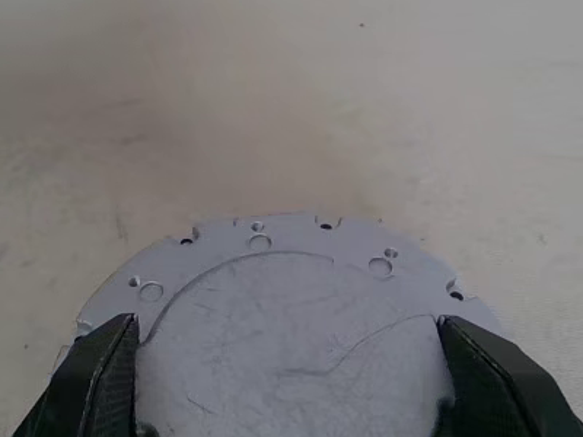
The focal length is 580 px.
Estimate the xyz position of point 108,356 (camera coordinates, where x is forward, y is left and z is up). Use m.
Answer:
(0.087, 0.029, -0.022)

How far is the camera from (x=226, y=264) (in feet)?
0.368

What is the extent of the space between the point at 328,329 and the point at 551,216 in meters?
0.100

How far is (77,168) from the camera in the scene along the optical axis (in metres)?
0.184

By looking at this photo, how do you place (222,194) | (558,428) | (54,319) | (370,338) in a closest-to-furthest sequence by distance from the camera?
(558,428)
(370,338)
(54,319)
(222,194)

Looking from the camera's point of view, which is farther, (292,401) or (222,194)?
(222,194)

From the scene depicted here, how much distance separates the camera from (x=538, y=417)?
0.249 ft

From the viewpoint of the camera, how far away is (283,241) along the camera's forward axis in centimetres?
12.1

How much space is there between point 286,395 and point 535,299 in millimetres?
86

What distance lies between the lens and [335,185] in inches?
7.14

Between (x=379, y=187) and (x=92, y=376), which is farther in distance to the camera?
(x=379, y=187)

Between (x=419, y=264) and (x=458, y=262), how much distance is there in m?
0.045

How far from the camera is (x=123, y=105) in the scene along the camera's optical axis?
207mm

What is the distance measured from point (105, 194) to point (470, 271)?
10.9cm

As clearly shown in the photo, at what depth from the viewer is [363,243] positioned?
123 mm

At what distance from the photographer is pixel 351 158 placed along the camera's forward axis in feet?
0.624

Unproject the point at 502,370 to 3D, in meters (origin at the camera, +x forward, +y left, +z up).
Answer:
(0.086, -0.030, -0.022)

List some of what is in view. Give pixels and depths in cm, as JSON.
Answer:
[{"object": "flanged plate", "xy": [263, 239], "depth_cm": 12.2}]
